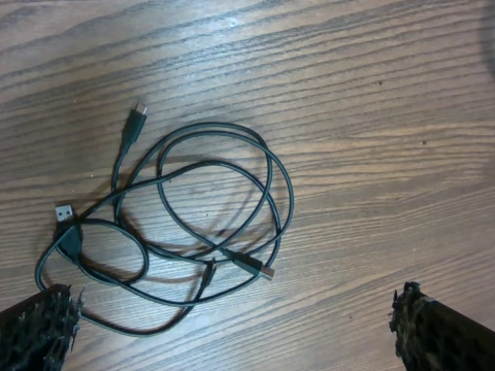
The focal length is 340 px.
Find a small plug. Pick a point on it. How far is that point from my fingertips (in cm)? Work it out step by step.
Where the fingertips would meet: at (236, 304), depth ≈ 9.5 cm
Small plug: at (251, 264), depth ≈ 29.5 cm
Ahead = object depth - fingertip depth = 29.5 - 9.5 = 20.0 cm
Right of the fingertips ≈ 1.1 cm
Down from the fingertips ≈ 3.5 cm
Straight-line distance = √(ahead² + right² + down²) = √(20.0² + 1.1² + 3.5²) = 20.3 cm
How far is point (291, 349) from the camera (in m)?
0.382
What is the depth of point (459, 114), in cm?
33.3
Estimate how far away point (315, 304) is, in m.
0.369
